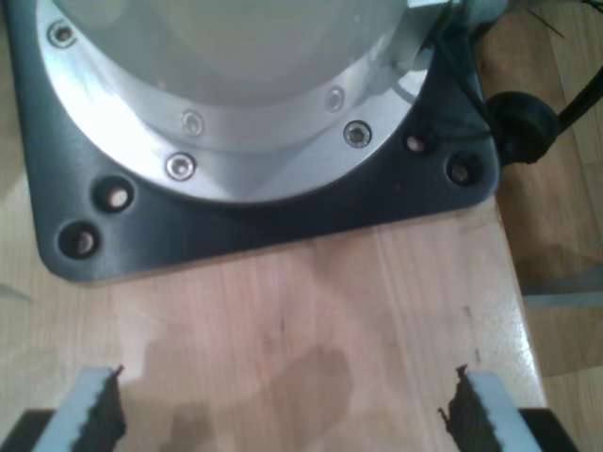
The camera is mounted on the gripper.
Where along the depth axis is point x=428, y=63, counting from the camera?
Answer:
roughly 17.8 cm
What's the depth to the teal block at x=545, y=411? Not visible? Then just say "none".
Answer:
none
If you measured from the camera, would point x=269, y=113 or point x=6, y=40 be closer?
Answer:
point x=269, y=113
